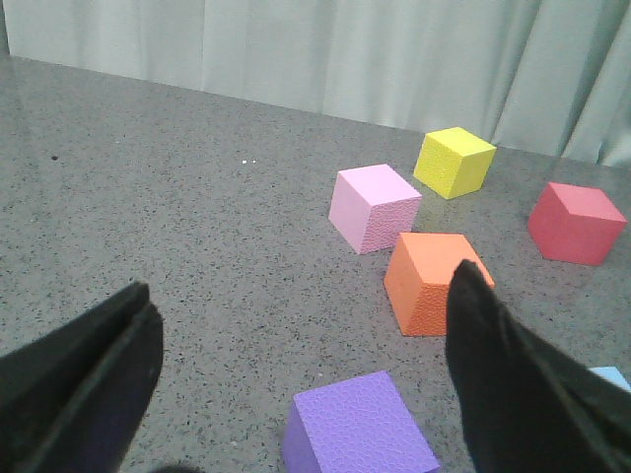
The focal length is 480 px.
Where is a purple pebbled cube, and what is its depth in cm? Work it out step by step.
Pixel: (361, 430)
Edges: (287, 421), (415, 421)
Span in the image = 415 − 287 = 128 px
Actual span ≈ 7.1 cm
Depth = focal length × actual span / span in the image = 480 × 7.1 / 128 = 26.6 cm
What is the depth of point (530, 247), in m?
0.519
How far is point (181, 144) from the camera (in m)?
0.583
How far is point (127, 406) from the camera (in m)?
0.089
